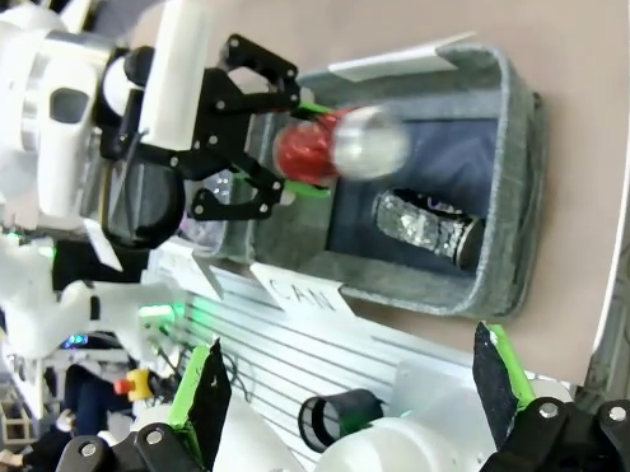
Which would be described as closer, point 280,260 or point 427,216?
point 427,216

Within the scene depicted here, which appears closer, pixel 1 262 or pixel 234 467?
pixel 234 467

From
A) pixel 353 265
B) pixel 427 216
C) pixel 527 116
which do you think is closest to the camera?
pixel 527 116

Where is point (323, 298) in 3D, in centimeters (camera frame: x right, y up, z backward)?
(0.8, -6.0, -44.0)

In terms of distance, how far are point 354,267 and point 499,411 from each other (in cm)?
39.8

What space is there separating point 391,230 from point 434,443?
0.219 m

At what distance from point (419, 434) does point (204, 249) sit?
36.7 centimetres

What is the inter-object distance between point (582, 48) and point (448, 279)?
0.269 meters

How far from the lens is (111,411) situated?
2.235 meters

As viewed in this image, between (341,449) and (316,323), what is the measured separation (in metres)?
0.374

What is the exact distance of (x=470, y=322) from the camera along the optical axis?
437 millimetres

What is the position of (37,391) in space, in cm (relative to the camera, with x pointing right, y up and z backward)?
(-130.4, -72.1, -181.5)

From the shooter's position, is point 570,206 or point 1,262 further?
point 1,262

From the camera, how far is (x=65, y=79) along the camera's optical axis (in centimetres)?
23.3

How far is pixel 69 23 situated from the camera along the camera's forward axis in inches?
78.40

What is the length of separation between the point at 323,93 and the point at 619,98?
32.8cm

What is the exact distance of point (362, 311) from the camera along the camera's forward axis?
534 millimetres

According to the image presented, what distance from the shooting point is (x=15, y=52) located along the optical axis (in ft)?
0.765

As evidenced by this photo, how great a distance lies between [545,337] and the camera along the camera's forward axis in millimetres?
379

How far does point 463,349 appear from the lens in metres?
0.442

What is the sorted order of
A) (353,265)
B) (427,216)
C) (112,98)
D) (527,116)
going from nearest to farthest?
(112,98), (527,116), (427,216), (353,265)

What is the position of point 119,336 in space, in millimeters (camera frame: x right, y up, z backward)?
(-475, -242, -1037)

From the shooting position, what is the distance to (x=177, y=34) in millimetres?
202
